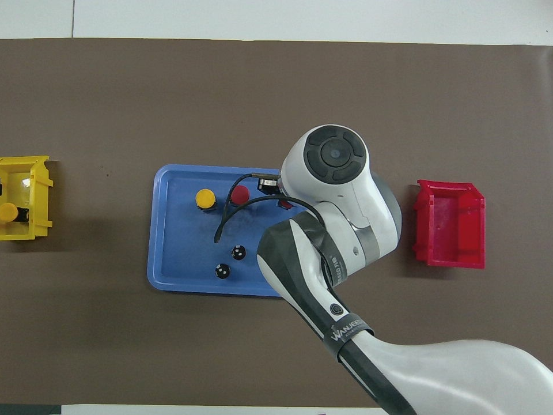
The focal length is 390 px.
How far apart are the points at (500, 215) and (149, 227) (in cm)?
75.4
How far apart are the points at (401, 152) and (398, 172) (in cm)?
4.5
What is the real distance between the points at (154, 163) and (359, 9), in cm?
59.2
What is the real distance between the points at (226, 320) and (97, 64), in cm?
63.6
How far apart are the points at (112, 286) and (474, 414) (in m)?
0.69
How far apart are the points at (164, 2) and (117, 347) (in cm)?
77.8
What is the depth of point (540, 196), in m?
0.85
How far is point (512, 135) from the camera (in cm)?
87.6
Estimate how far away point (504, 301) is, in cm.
83.8
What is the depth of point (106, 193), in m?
0.86
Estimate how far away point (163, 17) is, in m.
0.91
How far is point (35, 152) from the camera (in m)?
0.87
